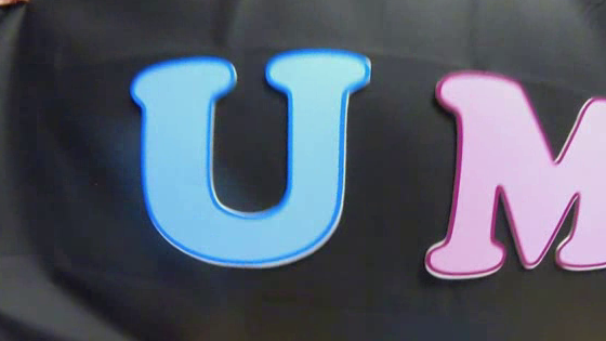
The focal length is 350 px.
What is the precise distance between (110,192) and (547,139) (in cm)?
64.4

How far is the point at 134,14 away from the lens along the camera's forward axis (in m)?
0.504

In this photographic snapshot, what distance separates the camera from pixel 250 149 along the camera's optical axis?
456 mm

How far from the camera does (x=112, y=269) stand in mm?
520

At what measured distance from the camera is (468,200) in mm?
401

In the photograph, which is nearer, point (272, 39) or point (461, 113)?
point (461, 113)

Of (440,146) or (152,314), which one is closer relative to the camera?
(440,146)

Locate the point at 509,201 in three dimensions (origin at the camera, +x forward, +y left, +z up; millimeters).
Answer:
(389, -260, -40)

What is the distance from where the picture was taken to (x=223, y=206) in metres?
0.465

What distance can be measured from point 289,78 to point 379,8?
0.529 ft

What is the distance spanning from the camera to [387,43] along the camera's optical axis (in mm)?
419

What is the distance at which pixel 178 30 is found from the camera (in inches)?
19.01

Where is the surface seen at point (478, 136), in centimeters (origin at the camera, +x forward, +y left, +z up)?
(39.6, -21.4, 5.3)

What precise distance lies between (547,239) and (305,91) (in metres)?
0.392

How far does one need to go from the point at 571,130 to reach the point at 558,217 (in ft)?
0.457

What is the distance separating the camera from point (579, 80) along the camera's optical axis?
0.363 metres

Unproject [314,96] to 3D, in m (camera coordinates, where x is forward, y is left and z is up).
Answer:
(0.438, -0.011, 0.106)

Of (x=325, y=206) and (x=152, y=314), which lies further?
(x=152, y=314)

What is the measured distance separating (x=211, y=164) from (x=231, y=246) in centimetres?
12.8

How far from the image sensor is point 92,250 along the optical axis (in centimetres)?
52.4

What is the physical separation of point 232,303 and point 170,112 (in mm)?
328
